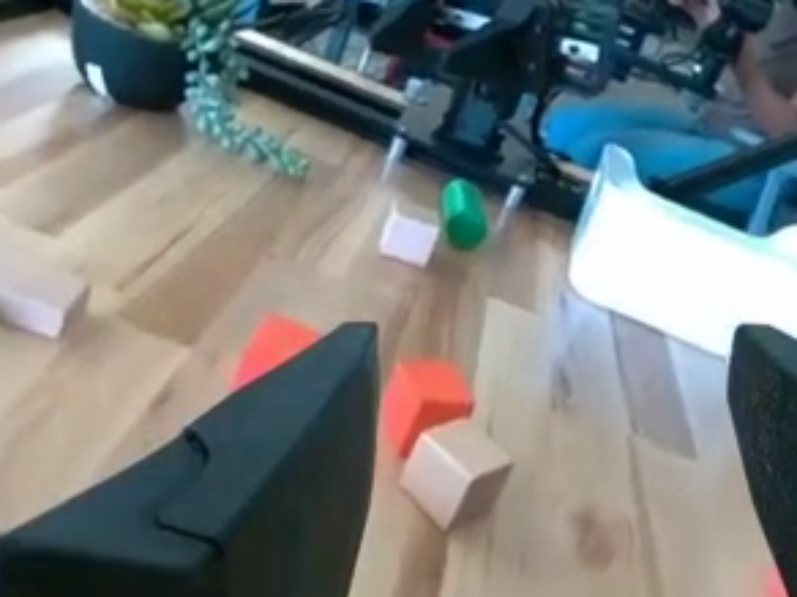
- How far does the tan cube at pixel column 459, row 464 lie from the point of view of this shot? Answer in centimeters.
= 35.7
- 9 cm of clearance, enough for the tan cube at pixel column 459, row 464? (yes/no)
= Yes.
